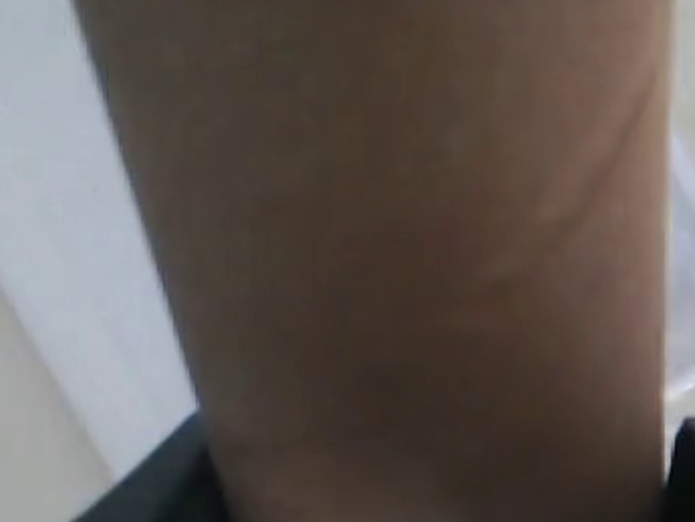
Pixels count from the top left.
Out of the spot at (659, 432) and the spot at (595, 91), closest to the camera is the spot at (595, 91).
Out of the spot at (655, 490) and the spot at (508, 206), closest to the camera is the spot at (508, 206).
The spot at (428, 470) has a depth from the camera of 90 mm.
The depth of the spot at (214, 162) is 78 mm.
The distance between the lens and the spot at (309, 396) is 88 mm.
